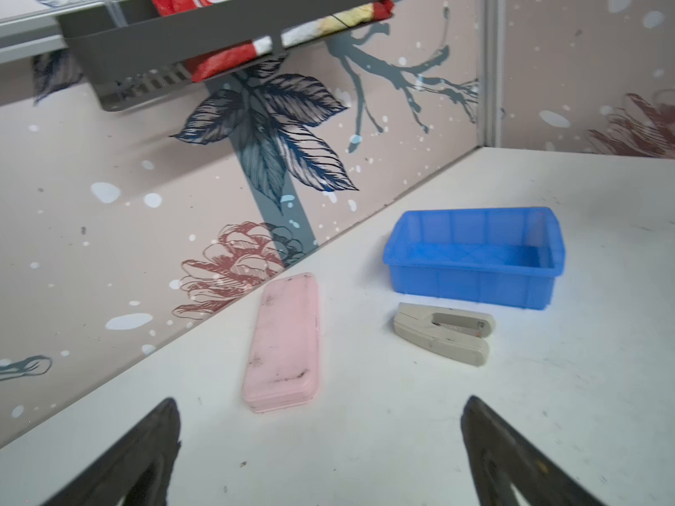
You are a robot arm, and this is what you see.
<question>Work out how far the gripper fingertips are from the blue bin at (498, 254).
A) 29.9 inches B) 16.5 inches</question>
<answer>B</answer>
<question>What is the lateral distance, with direction, from the gripper tips to the pink case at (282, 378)?
A) left 1.5 inches B) right 1.5 inches</question>
<answer>A</answer>
<question>How far to go forward till I'm level with the pink case?
A) 3.7 inches B) 6.5 inches</question>
<answer>B</answer>
